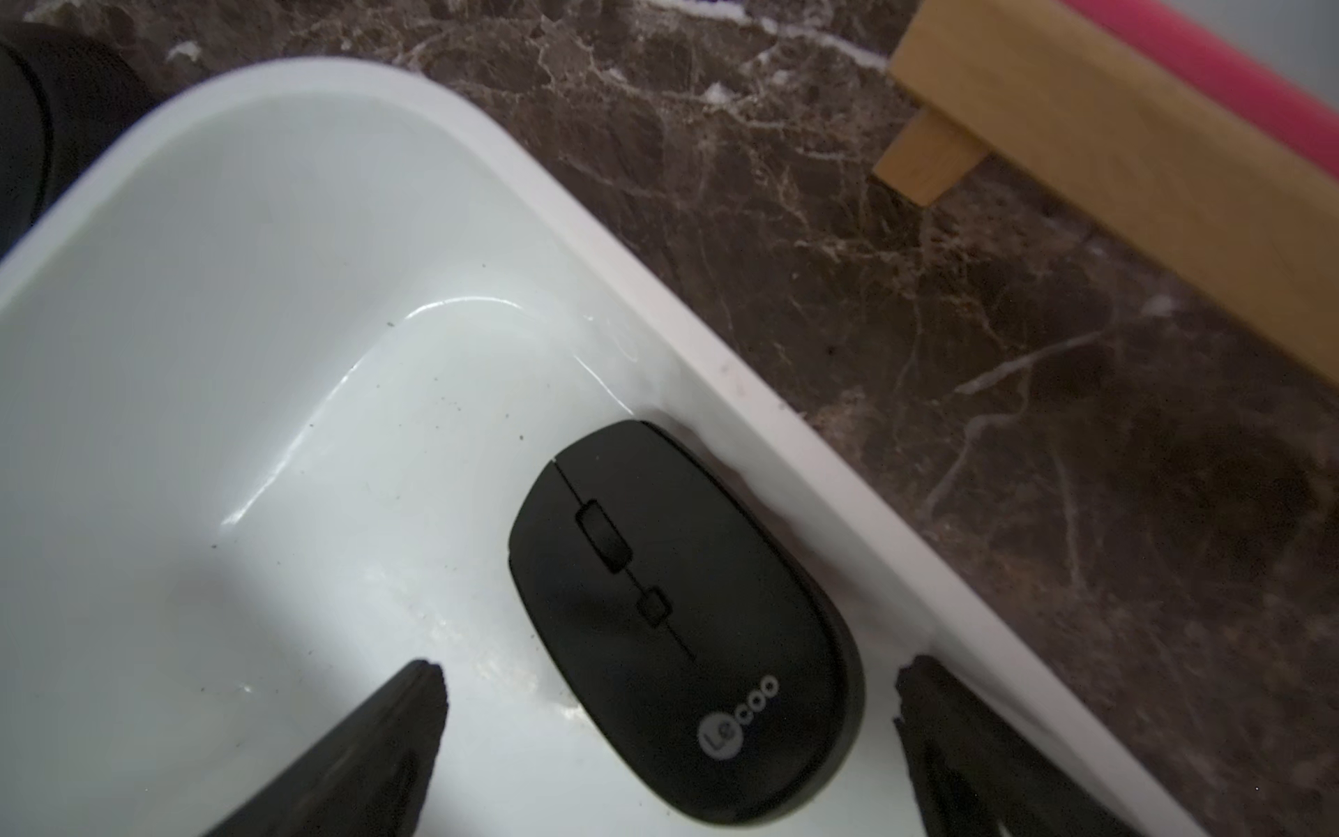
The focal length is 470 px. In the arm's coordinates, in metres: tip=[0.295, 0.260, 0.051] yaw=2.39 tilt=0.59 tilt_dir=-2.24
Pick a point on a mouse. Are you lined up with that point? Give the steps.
Mouse: at (681, 624)
Where the gripper would land: (668, 672)
Offset right in the picture ~ 0.002 m
Offset up in the picture ~ 0.009 m
Picture right, in the arm's axes = (cos(yaw), sin(yaw)) = (cos(2.39), sin(2.39)) = (-0.731, 0.683)
Picture up, in the arm's axes = (-sin(yaw), cos(yaw)) = (-0.683, -0.731)
Move = offset right * picture right + offset up * picture up = 0.002 * (-0.731, 0.683) + 0.009 * (-0.683, -0.731) = (-0.008, -0.005) m
New position = tip + move = (0.295, 0.260) + (-0.008, -0.005) = (0.287, 0.255) m
Length of the move = sqrt((-0.008)**2 + (-0.005)**2) = 0.009 m
Lined up (within 0.02 m)? 0.009 < 0.02, so yes
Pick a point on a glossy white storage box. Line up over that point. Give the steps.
Glossy white storage box: at (219, 253)
Where the gripper would land: (668, 672)
Offset right in the picture ~ -0.091 m
Offset up in the picture ~ 0.081 m
Picture right, in the arm's axes = (cos(yaw), sin(yaw)) = (cos(2.39), sin(2.39)) = (-0.731, 0.683)
Picture up, in the arm's axes = (-sin(yaw), cos(yaw)) = (-0.683, -0.731)
Move = offset right * picture right + offset up * picture up = -0.091 * (-0.731, 0.683) + 0.081 * (-0.683, -0.731) = (0.011, -0.121) m
New position = tip + move = (0.295, 0.260) + (0.011, -0.121) = (0.306, 0.139) m
Length of the move = sqrt(0.011**2 + (-0.121)**2) = 0.121 m
Lined up already (within 0.02 m)? 0.121 >= 0.02, so no
